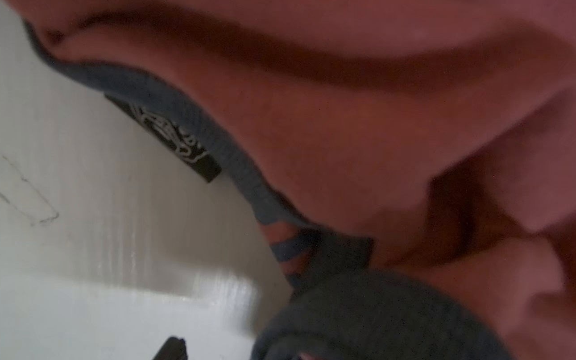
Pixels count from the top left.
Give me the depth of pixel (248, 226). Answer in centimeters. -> 10.2 cm
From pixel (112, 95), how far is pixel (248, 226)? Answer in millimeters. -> 56 mm
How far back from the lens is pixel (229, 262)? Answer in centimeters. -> 10.6 cm
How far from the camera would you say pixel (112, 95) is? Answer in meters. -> 0.073 m
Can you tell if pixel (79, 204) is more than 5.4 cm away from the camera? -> yes
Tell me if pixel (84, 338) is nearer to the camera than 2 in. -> no
